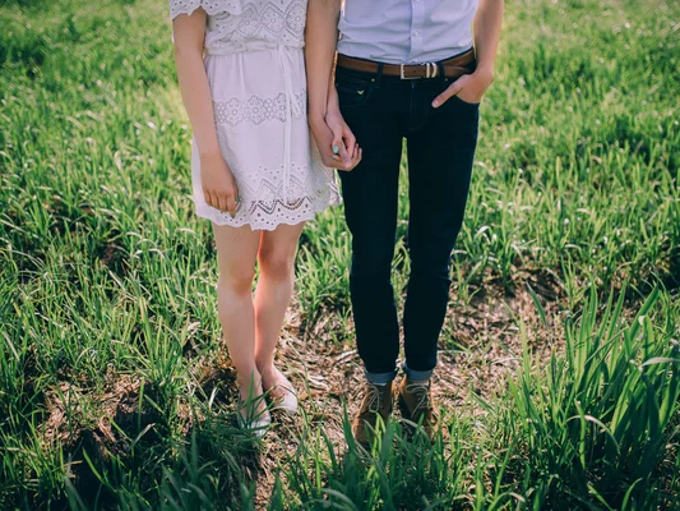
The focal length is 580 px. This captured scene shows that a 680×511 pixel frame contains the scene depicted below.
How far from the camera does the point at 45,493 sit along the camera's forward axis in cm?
158

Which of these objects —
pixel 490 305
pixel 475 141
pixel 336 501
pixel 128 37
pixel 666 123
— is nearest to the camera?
pixel 336 501

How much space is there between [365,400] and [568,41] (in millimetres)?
4441

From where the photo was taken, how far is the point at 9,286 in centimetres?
211

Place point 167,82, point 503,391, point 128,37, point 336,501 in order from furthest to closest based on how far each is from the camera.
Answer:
point 128,37
point 167,82
point 503,391
point 336,501

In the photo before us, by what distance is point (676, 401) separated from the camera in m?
1.56

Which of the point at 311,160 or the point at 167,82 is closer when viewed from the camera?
the point at 311,160

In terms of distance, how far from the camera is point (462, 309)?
246 cm

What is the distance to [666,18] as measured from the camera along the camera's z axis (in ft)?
18.7

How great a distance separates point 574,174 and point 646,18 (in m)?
3.76

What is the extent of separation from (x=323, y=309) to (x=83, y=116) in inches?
85.6

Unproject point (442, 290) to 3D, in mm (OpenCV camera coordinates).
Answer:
(309, 106, 1741)

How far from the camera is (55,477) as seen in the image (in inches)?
63.0

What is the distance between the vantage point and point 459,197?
1.64m

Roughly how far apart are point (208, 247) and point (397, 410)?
1219mm

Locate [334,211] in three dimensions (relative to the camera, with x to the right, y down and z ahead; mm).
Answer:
(-24, -212, 2772)

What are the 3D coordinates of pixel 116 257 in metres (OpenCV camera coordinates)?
(-1.00, 0.01, 2.59)

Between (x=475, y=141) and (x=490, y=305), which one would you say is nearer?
(x=475, y=141)

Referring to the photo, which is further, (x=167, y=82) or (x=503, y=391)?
(x=167, y=82)

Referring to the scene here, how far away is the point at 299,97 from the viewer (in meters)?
1.54

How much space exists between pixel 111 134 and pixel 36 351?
1.71 metres

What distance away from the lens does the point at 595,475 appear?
1.51 meters

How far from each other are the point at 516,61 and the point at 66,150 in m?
3.32
